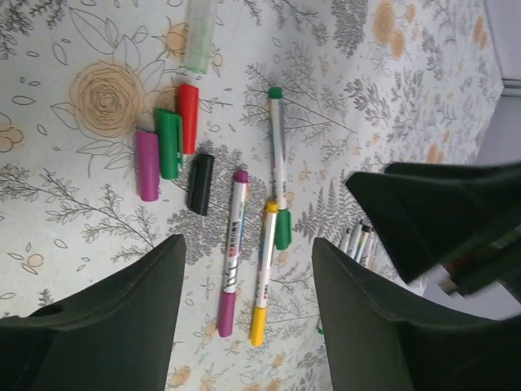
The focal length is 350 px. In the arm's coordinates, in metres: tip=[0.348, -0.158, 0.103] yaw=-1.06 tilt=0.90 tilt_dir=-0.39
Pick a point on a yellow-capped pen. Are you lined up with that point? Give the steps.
Yellow-capped pen: pixel (272, 207)
Going straight down, the gripper lands at: (149, 193)
Offset right in the picture: about 0.109 m
Offset up in the picture: about -0.039 m
Picture right, in the arm's axes = (cos(yaw), sin(yaw)) = (cos(-1.06), sin(-1.06)) = (0.489, -0.872)
Picture up, in the arm's axes = (-sin(yaw), cos(yaw)) = (0.872, 0.489)
Move = offset right * picture right + offset up * picture up = 0.109 * (0.489, -0.872) + (-0.039) * (0.872, 0.489) = (0.019, -0.114) m
Goal = tip + move = (0.348, -0.158) + (0.019, -0.114) = (0.367, -0.272) m
Length of the move = sqrt(0.019^2 + (-0.114)^2) = 0.116 m
Lined up (within 0.02 m)? 0.116 >= 0.02, so no
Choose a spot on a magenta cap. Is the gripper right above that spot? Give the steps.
Magenta cap: pixel (146, 138)
Going straight down, the gripper lands at: (149, 193)
Offset right in the picture: about 0.002 m
Offset up in the picture: about 0.032 m
Picture right, in the arm's axes = (cos(yaw), sin(yaw)) = (cos(-1.06), sin(-1.06)) = (0.489, -0.872)
Picture up, in the arm's axes = (-sin(yaw), cos(yaw)) = (0.872, 0.489)
Move = offset right * picture right + offset up * picture up = 0.002 * (0.489, -0.872) + 0.032 * (0.872, 0.489) = (0.029, 0.014) m
Goal = tip + move = (0.348, -0.158) + (0.029, 0.014) = (0.377, -0.144) m
Length of the move = sqrt(0.029^2 + 0.014^2) = 0.032 m
Lined up (within 0.02 m)? 0.032 >= 0.02, so no
